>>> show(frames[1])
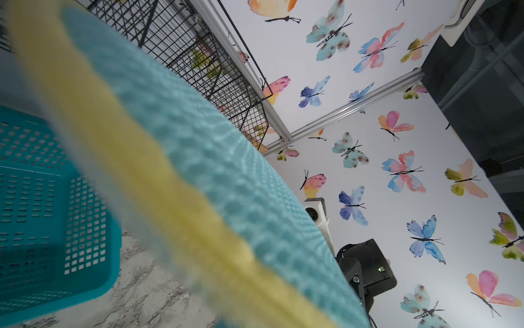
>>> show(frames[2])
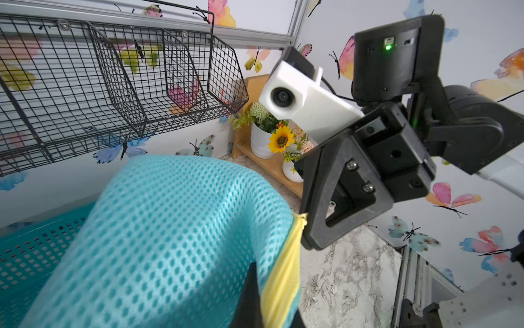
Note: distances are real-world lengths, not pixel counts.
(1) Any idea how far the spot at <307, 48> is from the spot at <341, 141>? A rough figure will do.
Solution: Approximately 26 inches
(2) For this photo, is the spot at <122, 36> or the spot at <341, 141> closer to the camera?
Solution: The spot at <341, 141>
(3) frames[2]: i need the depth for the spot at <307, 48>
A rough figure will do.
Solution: Approximately 26 inches
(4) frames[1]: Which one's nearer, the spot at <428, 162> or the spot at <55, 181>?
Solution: The spot at <55, 181>
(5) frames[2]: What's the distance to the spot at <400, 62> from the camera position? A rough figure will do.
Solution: Approximately 6 inches
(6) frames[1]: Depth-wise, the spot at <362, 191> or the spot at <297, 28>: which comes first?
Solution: The spot at <297, 28>
